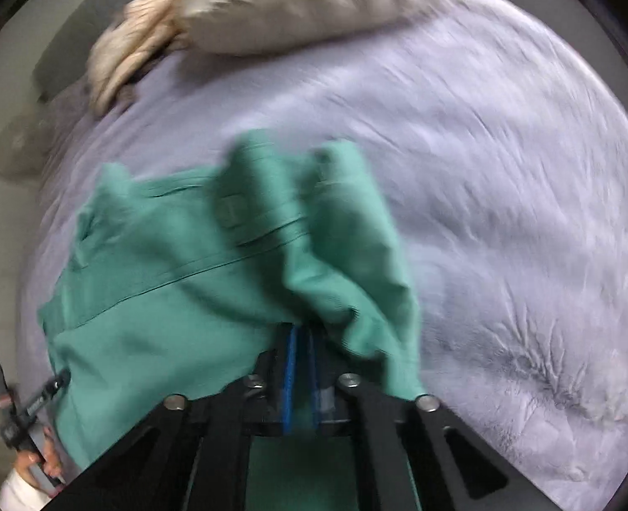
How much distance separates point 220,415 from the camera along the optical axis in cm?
5.7

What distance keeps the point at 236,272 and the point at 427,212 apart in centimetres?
9.9

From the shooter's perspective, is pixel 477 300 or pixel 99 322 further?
pixel 99 322

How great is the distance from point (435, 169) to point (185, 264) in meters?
0.144

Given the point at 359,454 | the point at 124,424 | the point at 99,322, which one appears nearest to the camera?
the point at 359,454

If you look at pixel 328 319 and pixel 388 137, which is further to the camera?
pixel 388 137

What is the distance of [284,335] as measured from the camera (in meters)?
0.101

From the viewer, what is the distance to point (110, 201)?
0.158 meters

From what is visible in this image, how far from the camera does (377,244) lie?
0.309ft

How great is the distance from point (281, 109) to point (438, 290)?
15.3cm

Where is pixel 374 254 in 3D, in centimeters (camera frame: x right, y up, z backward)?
(2.3, 0.0, -9.5)

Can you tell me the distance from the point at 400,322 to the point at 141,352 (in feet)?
0.495

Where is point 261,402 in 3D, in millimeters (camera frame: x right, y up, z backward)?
(-16, -45, -68)

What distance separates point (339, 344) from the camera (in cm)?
9.6

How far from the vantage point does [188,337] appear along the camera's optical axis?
12.2cm

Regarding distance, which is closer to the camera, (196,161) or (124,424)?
(124,424)

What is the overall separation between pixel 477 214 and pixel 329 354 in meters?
0.095

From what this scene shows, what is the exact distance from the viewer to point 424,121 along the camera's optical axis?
12.3cm

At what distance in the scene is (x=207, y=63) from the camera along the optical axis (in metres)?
0.240

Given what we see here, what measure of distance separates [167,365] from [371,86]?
0.713ft

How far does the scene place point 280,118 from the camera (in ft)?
0.514

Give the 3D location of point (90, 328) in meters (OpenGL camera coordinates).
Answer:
(-0.178, -0.057, -0.139)

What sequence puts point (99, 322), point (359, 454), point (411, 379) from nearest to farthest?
1. point (359, 454)
2. point (411, 379)
3. point (99, 322)
